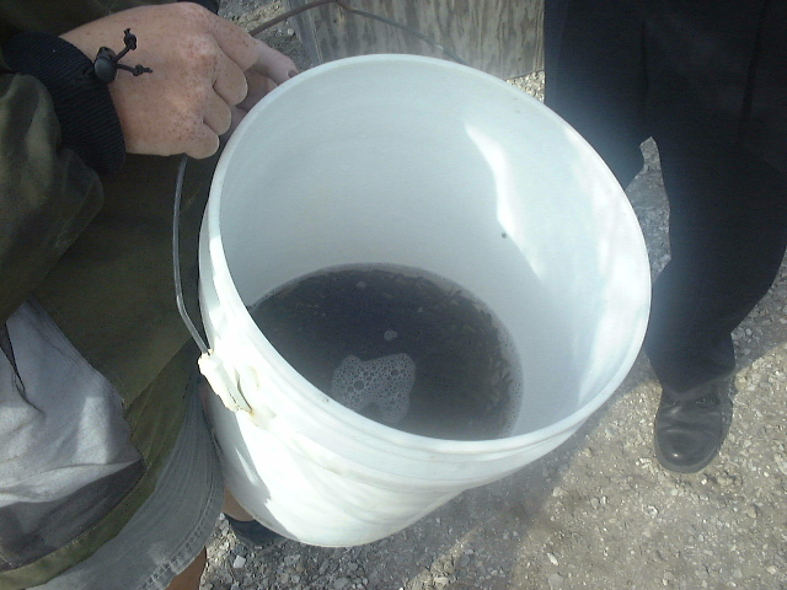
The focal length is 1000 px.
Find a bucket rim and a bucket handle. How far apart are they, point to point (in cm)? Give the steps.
Bucket rim: at (337, 408), depth ≈ 64.8 cm
Bucket handle: at (209, 358), depth ≈ 69.3 cm
Gap in the image plane ≈ 9.6 cm
Depth gap = 69.3 - 64.8 = 4.5 cm
Straight-line distance = √(gap in the image plane² + depth gap²) = √(9.6² + 4.5²) = 10.6 cm
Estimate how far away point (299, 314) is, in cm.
93.0
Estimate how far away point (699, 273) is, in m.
1.019
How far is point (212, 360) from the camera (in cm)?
69.1
